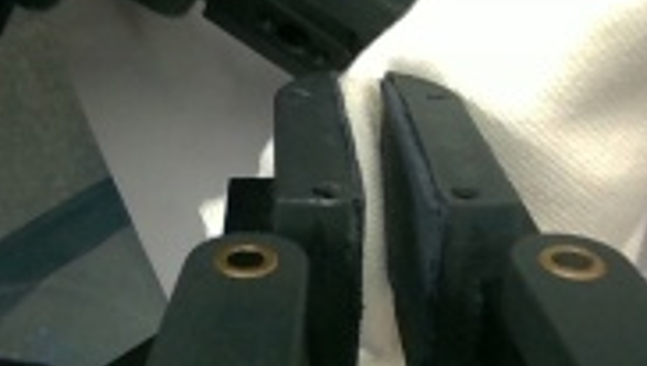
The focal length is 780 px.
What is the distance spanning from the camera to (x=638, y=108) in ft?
0.288

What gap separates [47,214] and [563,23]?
4.37 inches

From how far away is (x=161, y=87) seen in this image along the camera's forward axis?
162 mm

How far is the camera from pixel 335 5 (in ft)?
0.394

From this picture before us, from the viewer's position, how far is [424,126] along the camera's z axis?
0.082 metres

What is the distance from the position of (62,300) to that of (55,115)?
42 mm

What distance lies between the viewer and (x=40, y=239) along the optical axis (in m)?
0.153

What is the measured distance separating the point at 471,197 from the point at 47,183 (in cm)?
11.3

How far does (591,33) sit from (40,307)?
111mm

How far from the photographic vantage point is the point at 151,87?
163mm

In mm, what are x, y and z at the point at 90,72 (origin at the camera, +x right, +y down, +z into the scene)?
(-52, -24, 168)

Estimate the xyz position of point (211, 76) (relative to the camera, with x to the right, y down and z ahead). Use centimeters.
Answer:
(-2.4, -2.3, 16.1)

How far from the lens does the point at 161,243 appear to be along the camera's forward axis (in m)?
0.147

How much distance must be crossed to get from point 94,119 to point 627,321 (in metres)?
0.129

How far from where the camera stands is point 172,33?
16.8cm

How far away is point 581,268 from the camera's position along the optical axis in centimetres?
6.4

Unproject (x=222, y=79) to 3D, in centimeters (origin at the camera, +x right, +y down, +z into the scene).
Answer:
(-2.1, -2.2, 16.0)
